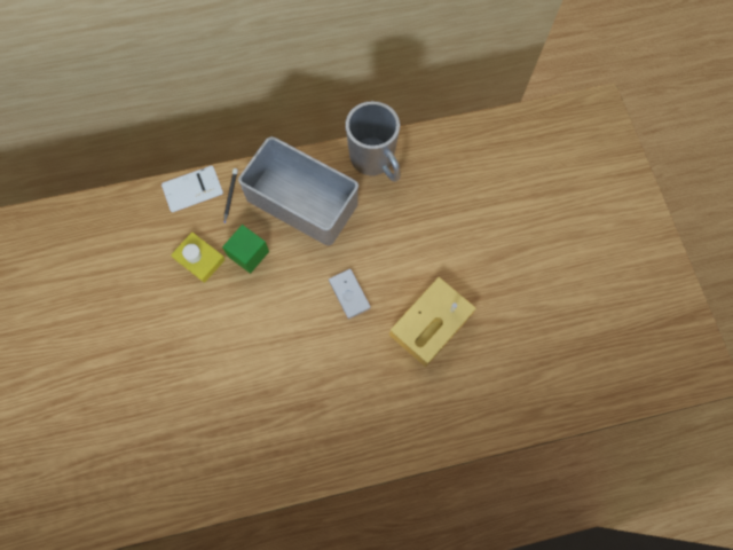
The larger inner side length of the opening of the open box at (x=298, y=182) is 15.6 centimeters.
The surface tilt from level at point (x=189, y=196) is 0°.
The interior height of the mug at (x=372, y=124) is 9.0 centimeters.
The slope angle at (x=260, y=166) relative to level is 89°.
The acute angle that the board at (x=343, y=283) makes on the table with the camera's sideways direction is 63°.
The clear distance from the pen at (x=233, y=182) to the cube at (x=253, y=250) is 4.0 centimeters.
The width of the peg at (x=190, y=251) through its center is 2.4 centimeters.
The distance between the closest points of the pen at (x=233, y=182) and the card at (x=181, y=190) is 1.0 centimeters.
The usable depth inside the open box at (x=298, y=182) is 6.0 centimeters.
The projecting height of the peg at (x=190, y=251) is 1.6 centimeters.
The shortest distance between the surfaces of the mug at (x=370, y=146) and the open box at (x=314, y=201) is 4.0 centimeters.
